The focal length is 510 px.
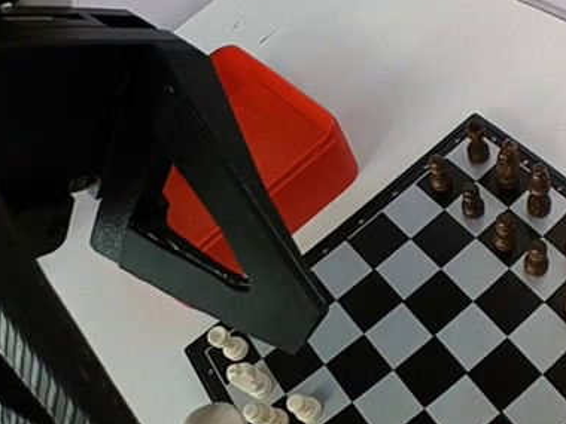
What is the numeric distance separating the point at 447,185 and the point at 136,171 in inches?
10.22

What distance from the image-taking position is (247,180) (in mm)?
118

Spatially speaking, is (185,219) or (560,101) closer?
(560,101)

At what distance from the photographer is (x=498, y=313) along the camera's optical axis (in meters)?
0.288

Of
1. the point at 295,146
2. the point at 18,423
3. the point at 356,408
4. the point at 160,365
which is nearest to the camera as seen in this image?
the point at 18,423

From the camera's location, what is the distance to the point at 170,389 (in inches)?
14.37

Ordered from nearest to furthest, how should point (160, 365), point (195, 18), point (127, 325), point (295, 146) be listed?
point (160, 365) < point (127, 325) < point (295, 146) < point (195, 18)

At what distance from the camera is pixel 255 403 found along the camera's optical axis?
0.309 m

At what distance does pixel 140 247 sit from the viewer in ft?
0.465

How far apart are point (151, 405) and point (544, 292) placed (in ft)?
0.950

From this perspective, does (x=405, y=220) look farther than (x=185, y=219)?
No

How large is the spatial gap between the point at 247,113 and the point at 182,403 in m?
0.277

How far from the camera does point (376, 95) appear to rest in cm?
44.3

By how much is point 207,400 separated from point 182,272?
0.245m

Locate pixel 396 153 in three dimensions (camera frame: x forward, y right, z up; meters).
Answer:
(0.400, 0.091, 0.046)

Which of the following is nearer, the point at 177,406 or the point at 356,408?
the point at 356,408

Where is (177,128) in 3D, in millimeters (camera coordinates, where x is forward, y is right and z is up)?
(124, -26, 21)

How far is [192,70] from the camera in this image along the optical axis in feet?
0.417

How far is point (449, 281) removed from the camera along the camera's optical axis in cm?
31.2

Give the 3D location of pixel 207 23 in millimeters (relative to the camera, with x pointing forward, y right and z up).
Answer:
(627, -95, 245)

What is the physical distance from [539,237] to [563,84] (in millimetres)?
155

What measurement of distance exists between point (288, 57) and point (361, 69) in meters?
0.091

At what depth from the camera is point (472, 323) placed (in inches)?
11.48
